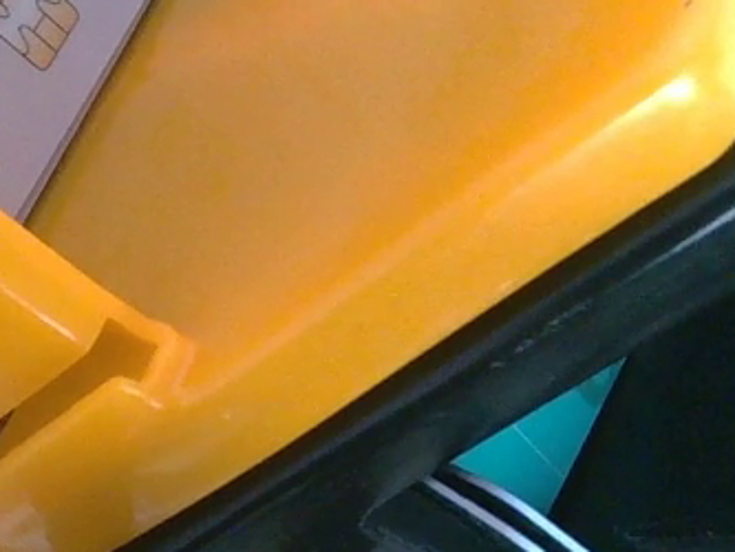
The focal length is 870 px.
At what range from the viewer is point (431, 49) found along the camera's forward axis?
66 millimetres

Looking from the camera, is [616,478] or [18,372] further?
[616,478]

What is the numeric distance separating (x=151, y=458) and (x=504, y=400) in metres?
0.027

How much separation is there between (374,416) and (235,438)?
0.011 m

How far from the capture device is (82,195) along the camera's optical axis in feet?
0.283

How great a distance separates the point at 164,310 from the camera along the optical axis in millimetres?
67

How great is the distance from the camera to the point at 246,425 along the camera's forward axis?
0.208 ft

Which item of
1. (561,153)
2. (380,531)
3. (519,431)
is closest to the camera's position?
(561,153)

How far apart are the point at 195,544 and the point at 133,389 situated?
0.059 feet

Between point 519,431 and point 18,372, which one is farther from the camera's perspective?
point 519,431

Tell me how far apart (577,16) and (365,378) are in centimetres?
2.8

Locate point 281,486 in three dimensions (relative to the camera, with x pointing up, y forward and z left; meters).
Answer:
(-0.017, 0.067, 0.007)

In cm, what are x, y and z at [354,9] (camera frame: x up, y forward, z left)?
(2.2, 7.4, 0.1)

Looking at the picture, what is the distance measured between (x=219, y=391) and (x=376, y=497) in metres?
0.019

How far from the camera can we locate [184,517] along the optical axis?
6.9cm

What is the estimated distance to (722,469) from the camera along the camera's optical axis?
0.497 ft

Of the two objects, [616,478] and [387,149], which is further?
[616,478]

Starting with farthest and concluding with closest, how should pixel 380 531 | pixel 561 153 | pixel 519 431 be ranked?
pixel 519 431 > pixel 380 531 > pixel 561 153

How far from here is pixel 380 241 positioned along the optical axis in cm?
5.8

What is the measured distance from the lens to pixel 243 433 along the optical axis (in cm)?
6.4

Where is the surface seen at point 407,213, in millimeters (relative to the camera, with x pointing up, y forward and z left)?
(4, 58, -2)

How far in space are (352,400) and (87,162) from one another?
0.044 metres

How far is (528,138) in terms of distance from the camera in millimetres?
56
